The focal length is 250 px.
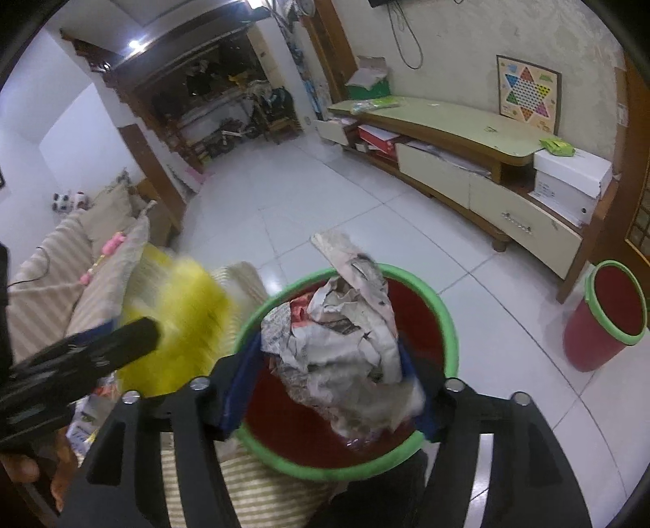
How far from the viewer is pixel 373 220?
1.127 meters

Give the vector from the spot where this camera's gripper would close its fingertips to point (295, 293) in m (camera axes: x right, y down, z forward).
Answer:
(-0.040, -0.011, 0.196)

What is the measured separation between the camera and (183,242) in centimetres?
171.4

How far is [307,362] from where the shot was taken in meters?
0.104

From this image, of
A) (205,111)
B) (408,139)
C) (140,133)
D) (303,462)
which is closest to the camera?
(303,462)

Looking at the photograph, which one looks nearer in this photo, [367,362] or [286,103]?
[367,362]

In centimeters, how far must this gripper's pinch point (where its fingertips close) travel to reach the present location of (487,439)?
62.0

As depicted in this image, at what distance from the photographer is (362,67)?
138.8 centimetres

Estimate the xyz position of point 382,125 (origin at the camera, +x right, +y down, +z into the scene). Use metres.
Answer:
(0.293, -0.765, 1.101)

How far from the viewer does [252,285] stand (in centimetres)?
49.8

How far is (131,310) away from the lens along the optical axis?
4.96 inches

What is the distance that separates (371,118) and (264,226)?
2.841ft

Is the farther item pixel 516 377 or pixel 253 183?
pixel 253 183

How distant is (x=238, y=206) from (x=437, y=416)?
191.5 cm

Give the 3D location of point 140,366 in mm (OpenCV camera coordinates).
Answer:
(-104, 52, 106)

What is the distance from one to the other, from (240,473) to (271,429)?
66mm

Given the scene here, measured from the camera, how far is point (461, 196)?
2.808ft

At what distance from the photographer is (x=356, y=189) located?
1373 millimetres

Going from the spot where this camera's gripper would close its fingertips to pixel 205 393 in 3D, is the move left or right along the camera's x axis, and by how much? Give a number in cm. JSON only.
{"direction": "left", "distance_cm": 4.2}

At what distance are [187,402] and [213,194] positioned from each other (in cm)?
257.1

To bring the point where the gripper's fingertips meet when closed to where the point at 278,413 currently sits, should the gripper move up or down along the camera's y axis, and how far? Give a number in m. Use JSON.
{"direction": "down", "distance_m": 0.124}

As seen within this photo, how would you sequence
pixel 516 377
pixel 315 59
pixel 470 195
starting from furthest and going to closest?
pixel 315 59
pixel 470 195
pixel 516 377

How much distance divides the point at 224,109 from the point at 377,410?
15.877 feet

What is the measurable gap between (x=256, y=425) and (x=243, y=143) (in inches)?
169.68

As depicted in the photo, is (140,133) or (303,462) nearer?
(303,462)

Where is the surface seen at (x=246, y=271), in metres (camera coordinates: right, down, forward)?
(-0.166, -0.006, 0.513)

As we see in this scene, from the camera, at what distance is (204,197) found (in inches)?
90.65
